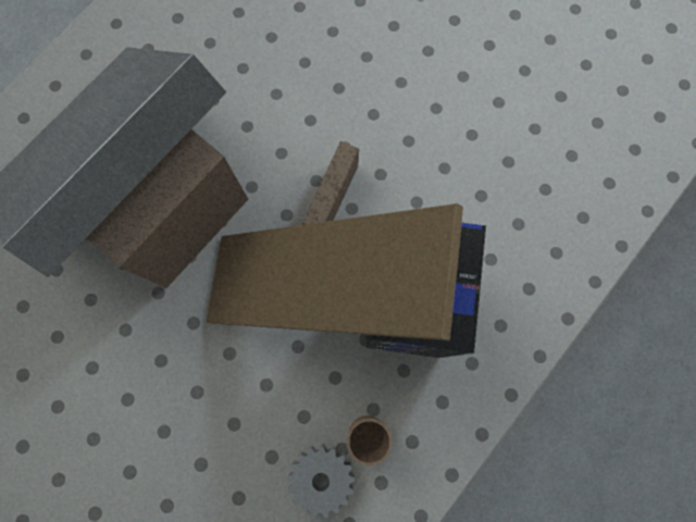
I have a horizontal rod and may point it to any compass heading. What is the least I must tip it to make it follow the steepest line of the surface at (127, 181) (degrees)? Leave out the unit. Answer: 45
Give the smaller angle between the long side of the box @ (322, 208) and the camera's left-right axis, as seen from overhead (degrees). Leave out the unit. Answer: 66
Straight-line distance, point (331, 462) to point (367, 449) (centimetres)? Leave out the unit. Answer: 3
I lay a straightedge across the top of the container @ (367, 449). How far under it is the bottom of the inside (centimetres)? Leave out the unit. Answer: 4
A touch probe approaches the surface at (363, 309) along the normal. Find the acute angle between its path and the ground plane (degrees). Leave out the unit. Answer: 44
